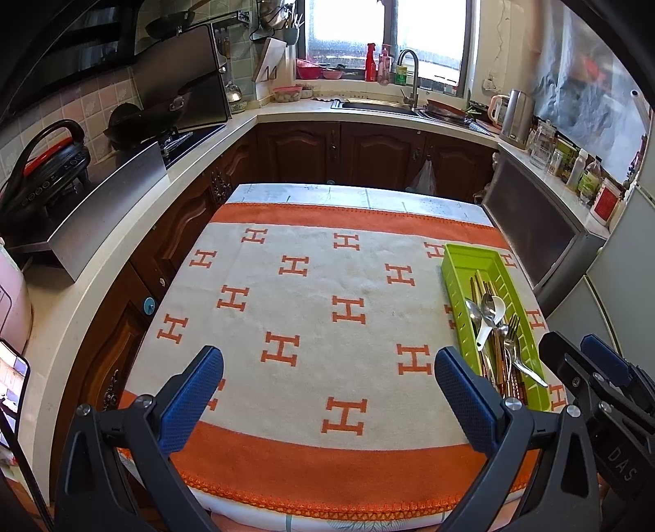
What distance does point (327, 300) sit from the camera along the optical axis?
36.6 cm

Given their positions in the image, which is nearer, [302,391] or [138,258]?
[302,391]

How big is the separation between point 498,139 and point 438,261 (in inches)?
38.62

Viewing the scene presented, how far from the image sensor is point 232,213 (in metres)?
0.518

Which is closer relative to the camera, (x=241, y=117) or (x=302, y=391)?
(x=302, y=391)

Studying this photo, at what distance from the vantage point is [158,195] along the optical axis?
1.343 feet

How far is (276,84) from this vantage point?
3.437ft

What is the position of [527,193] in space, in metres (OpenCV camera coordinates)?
(0.761, -0.321, 0.683)

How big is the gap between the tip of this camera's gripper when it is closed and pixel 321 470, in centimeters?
18.9

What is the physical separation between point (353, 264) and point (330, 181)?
30.78 inches

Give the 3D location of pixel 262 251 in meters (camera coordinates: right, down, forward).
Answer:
(-0.111, -0.047, 0.435)

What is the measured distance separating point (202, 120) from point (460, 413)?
113.7 centimetres

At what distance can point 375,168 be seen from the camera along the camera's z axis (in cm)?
101.9

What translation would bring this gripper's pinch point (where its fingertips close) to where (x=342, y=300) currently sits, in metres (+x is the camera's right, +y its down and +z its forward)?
(0.024, -0.003, 0.236)

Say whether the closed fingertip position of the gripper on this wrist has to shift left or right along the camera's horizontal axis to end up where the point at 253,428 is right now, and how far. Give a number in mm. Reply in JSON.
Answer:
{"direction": "left", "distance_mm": 82}

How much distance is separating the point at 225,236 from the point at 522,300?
585mm

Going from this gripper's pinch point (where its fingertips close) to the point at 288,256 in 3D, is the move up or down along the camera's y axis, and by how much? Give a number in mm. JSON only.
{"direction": "up", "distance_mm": 72}

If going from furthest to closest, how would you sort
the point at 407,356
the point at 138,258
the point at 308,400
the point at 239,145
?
the point at 239,145, the point at 138,258, the point at 407,356, the point at 308,400

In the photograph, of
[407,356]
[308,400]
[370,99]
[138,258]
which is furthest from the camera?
[370,99]

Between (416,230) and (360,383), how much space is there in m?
0.332

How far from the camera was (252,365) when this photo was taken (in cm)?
29.6

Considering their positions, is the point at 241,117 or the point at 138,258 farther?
the point at 241,117

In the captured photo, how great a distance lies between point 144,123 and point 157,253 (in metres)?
0.440

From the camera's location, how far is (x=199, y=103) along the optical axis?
0.718 meters

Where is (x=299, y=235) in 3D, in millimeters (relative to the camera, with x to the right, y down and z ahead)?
(-50, -79, 464)

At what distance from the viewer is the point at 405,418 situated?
0.825ft

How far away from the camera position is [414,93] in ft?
3.419
